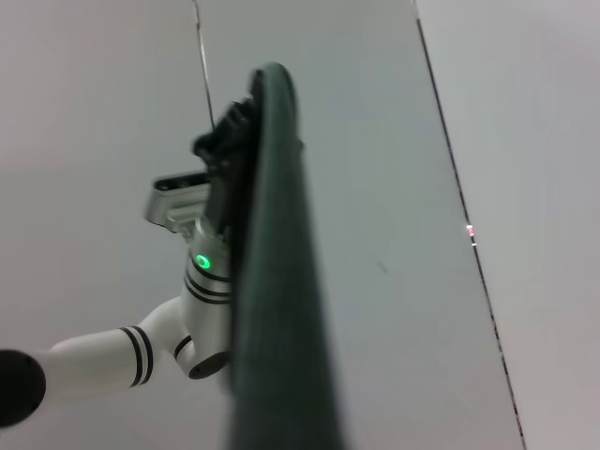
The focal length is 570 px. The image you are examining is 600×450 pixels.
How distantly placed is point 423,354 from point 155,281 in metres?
0.411

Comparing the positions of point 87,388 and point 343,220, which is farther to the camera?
point 343,220

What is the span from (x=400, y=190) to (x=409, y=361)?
0.267 meters

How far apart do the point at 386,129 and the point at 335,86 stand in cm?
11.1

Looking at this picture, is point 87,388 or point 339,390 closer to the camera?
point 87,388

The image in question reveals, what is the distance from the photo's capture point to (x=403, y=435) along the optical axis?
2.715ft

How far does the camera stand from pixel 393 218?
0.900 metres

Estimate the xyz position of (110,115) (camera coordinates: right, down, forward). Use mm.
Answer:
(-293, -167, 856)

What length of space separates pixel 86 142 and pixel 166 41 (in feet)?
0.676

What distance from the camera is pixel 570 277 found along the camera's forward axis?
761mm

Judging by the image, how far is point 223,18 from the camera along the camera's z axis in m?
0.929

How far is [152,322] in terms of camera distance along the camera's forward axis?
57.2 centimetres

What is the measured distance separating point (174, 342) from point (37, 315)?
0.304 m

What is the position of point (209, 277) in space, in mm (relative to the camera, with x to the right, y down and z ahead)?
(-90, 48, 529)

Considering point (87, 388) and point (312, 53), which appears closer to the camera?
point (87, 388)

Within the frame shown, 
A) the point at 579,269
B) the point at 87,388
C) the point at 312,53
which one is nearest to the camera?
the point at 87,388

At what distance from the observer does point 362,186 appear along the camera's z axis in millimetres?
904

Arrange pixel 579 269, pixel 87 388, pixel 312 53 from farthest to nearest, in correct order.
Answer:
pixel 312 53 → pixel 579 269 → pixel 87 388

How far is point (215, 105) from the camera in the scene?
0.890 m

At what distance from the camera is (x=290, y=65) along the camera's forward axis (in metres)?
0.930

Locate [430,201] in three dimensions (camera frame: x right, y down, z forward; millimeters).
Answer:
(202, -42, 919)

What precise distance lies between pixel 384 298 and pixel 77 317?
1.449 feet

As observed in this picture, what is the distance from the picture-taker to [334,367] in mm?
826
